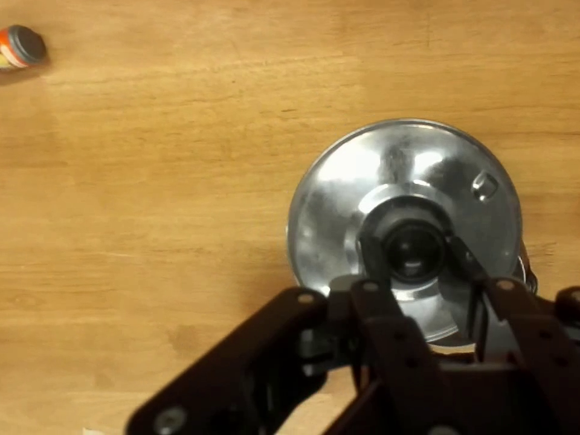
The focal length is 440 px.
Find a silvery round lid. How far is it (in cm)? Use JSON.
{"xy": [407, 159], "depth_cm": 16.9}
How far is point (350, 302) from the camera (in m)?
0.123
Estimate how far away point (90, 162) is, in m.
0.377
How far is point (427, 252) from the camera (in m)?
0.161
